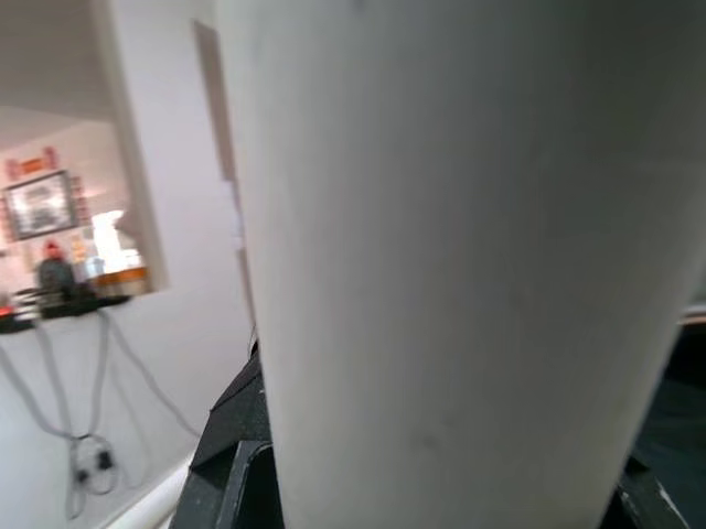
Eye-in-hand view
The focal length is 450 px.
camera range to the white leg at pixel (x=442, y=254): 5 cm
depth of pixel (x=619, y=22): 4 cm
pixel (x=238, y=440) camera range: 7 cm
